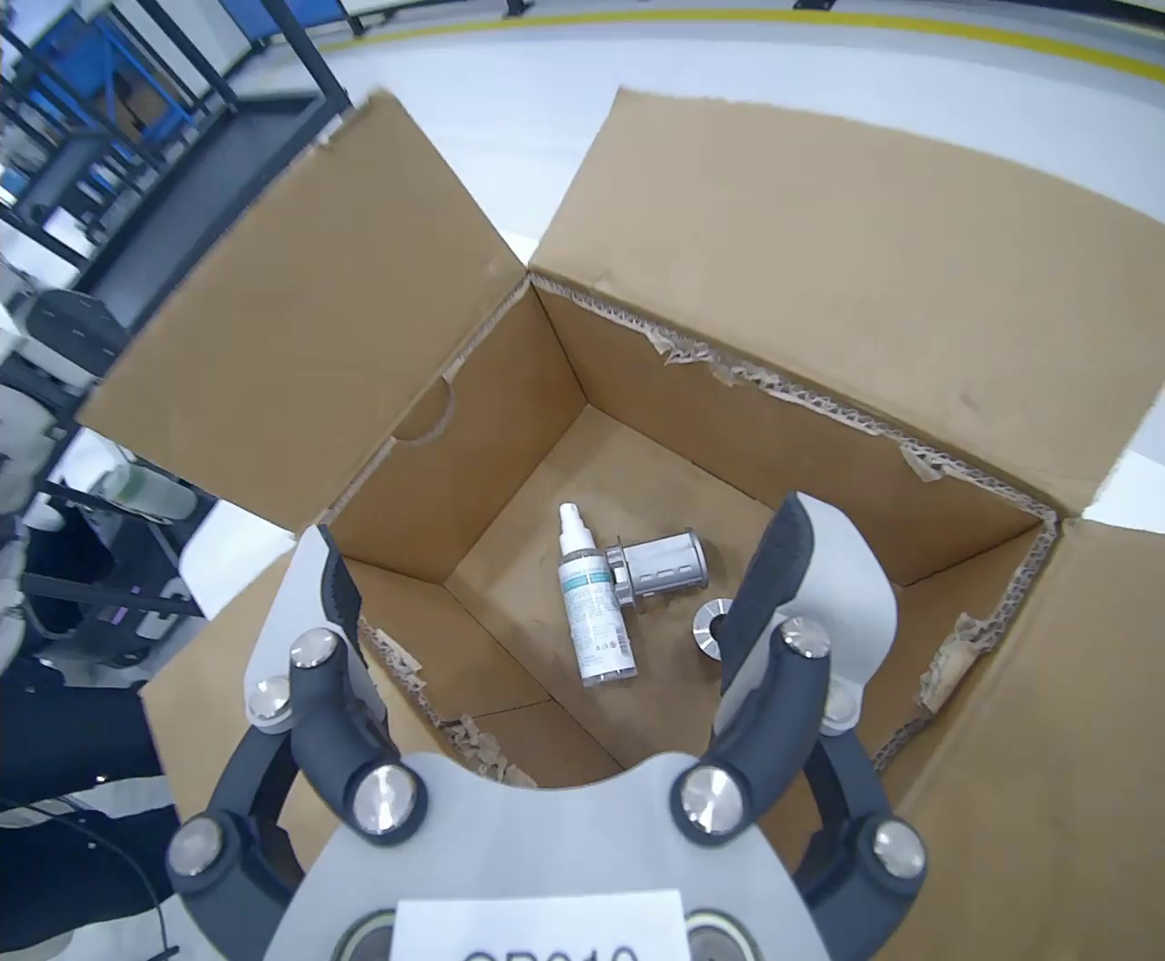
In real life, the white spray bottle is about 134 mm long.
From the image, the width of the white spray bottle is estimated at 36 mm.
The depth of the white spray bottle is 297 mm.
